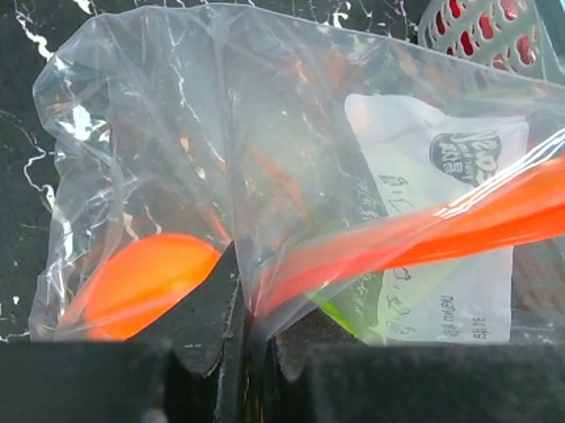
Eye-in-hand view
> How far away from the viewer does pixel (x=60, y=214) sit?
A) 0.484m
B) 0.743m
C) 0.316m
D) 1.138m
C
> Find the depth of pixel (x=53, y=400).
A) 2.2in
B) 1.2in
B
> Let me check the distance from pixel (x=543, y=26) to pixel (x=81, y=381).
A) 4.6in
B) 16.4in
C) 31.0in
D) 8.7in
D
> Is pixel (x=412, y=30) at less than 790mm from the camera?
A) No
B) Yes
B
